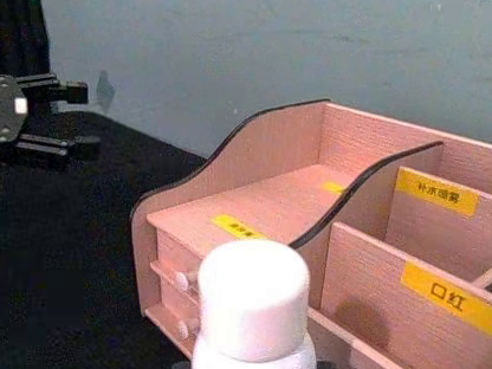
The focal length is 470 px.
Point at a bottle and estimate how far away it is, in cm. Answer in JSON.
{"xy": [254, 361], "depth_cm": 13.3}
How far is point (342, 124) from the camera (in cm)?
37.6
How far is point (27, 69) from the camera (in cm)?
94.0
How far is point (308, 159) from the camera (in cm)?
39.9
